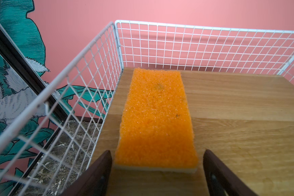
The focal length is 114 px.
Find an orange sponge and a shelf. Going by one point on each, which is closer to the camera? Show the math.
Orange sponge: pixel (155, 116), depth ≈ 11.1 cm
Shelf: pixel (243, 107), depth ≈ 15.2 cm
Compare the depths: 11.1 < 15.2
Answer: orange sponge
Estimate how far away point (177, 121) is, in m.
0.11
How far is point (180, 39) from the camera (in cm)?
34.2
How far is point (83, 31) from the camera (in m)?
0.35
